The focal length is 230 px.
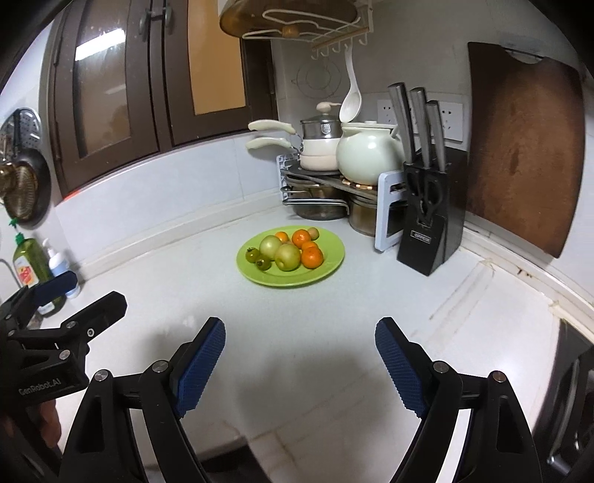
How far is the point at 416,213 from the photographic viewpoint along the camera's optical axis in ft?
1.228

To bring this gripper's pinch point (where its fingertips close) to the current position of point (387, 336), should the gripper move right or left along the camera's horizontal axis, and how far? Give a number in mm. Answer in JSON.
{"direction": "right", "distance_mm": 41}

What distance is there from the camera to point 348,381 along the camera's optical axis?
0.244m

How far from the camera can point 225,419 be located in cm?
20.7

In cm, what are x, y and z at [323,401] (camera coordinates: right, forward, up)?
(2.7, 22.4, -16.8)

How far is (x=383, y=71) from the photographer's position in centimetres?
43.2

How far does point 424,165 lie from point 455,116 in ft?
0.734

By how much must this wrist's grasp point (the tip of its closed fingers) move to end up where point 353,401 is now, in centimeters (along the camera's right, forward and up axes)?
(6.0, 9.0, -13.1)

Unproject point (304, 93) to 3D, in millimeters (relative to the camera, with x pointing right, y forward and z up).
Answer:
(12, 577, 498)

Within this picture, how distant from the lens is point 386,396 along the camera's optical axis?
217 millimetres

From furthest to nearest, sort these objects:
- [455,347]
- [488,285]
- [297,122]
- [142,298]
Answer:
[297,122] > [142,298] > [488,285] > [455,347]

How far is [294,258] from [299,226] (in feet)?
0.529

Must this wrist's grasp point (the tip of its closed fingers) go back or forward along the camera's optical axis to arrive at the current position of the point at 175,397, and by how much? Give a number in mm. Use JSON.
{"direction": "back", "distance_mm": 69}

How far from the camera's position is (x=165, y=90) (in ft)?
1.492

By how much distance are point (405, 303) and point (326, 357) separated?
0.162 metres

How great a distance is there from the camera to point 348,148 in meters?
0.414

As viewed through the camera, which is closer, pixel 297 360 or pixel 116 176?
pixel 297 360

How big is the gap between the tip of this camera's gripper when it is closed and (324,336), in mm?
196

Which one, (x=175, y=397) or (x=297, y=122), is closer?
(x=175, y=397)

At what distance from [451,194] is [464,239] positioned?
0.708ft

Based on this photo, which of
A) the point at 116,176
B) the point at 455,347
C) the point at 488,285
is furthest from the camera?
the point at 116,176

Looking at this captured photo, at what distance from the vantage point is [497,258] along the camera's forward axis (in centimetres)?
37.6

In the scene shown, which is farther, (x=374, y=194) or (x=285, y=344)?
(x=374, y=194)

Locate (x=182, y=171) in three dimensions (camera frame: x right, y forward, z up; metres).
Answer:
(-0.327, 0.546, 0.234)

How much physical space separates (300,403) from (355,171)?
0.409 m

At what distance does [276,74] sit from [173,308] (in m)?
0.742

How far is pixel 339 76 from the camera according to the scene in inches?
19.38
